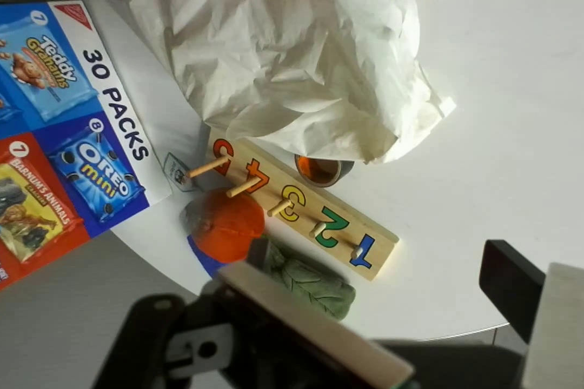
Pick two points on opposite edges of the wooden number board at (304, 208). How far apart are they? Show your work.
Real span ≈ 20.9 cm
Edge pixels: (211, 147), (386, 261)
Apparent span = sqrt((386 - 211)^2 + (261 - 147)^2) = 209 px
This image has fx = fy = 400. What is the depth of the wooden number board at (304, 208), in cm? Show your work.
Depth = focal length * real span / apparent span = 400 * 20.9 / 209 = 40.0 cm
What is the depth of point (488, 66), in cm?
27.2
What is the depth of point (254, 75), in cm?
33.5
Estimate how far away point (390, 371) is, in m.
0.074
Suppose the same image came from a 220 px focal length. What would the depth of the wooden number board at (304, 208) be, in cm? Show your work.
Depth = focal length * real span / apparent span = 220 * 20.9 / 209 = 22.0 cm
